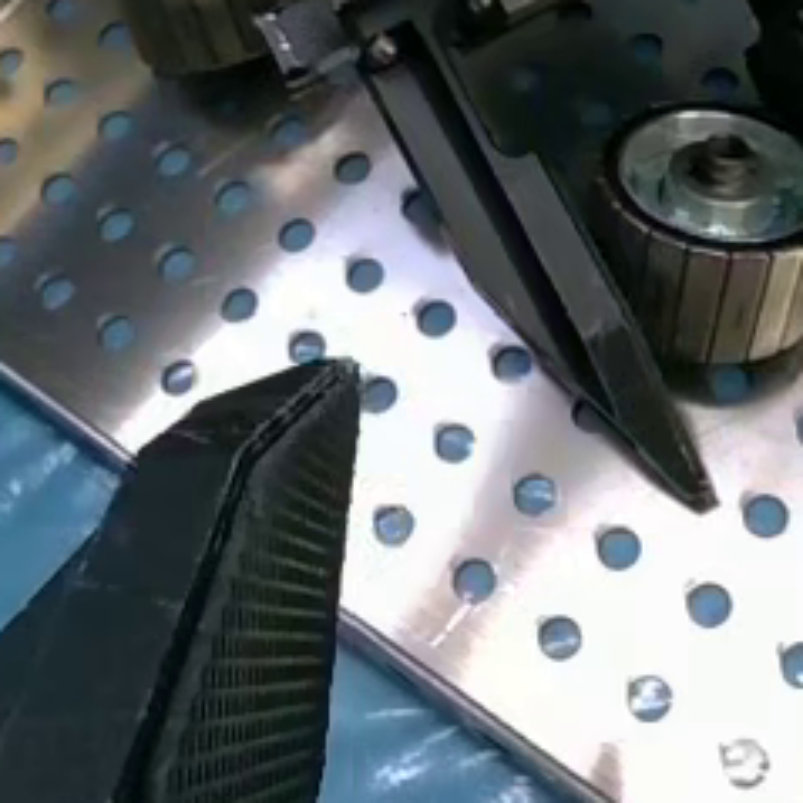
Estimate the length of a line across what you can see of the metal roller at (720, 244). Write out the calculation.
True size ≈ 3.8 cm
Opposite edges: (720, 109), (720, 364)
Size in the image = 364 − 109 = 255 px
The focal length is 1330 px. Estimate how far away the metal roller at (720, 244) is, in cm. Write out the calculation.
Distance = focal length × true size ÷ size in the image = 1330 × 3.8 ÷ 255 = 19.8 cm
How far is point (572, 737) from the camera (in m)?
0.166
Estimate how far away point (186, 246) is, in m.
0.213
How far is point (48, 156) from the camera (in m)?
0.227
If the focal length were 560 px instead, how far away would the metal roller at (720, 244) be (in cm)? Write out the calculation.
Distance = focal length × true size ÷ size in the image = 560 × 3.8 ÷ 255 = 8.3 cm
